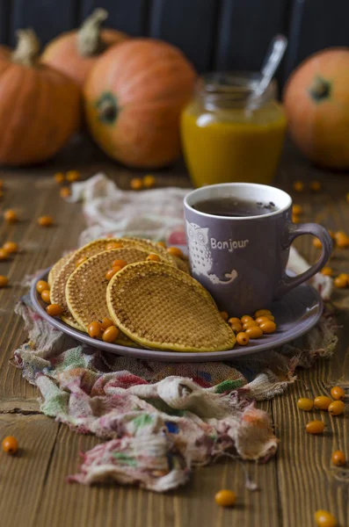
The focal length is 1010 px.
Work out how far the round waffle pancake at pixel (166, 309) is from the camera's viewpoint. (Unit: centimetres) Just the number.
74.3
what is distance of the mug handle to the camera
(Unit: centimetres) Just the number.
78.0
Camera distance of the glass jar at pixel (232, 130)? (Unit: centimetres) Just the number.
103.6
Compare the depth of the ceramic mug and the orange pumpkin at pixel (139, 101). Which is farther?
orange pumpkin
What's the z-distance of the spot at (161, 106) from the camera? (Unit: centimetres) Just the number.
114.5
